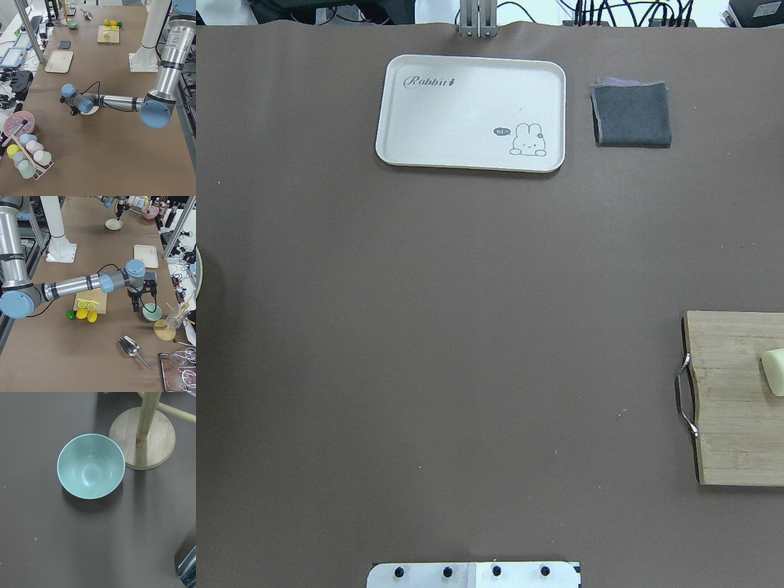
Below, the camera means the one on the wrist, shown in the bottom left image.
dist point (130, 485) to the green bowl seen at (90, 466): 9.7 cm
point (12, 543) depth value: 41.6 cm
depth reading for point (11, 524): 42.5 cm
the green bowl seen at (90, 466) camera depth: 42.0 cm
